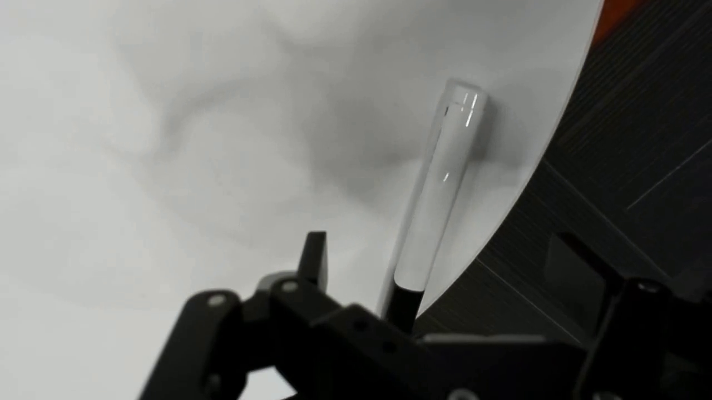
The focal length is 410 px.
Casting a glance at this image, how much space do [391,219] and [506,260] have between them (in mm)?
957

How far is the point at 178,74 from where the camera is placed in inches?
7.72

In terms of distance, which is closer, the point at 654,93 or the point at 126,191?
the point at 126,191

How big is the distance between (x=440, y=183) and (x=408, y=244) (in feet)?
0.128

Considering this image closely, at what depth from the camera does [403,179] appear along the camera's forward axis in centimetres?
21.8

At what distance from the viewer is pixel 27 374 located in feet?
0.908

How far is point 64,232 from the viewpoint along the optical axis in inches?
9.13

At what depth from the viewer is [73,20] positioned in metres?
0.187

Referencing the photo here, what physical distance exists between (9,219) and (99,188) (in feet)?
0.195

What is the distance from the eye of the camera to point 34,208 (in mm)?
226

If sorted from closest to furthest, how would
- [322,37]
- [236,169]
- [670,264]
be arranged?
[322,37], [236,169], [670,264]

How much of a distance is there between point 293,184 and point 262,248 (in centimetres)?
4.4

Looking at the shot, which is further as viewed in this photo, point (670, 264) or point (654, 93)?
point (670, 264)

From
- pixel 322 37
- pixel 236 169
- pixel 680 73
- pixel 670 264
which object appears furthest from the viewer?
pixel 670 264

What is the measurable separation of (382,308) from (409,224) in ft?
0.200

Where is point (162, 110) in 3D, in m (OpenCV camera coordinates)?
(-0.098, -0.045, 0.203)

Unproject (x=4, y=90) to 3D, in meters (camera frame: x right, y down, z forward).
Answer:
(-0.174, -0.055, 0.201)

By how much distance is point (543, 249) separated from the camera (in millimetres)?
1078

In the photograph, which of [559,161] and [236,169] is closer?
[236,169]

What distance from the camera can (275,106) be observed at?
7.95 inches

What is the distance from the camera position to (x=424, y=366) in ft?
0.251

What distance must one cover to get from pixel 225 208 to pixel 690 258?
1299mm

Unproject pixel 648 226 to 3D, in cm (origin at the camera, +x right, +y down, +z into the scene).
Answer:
(74.6, 6.5, 105.1)
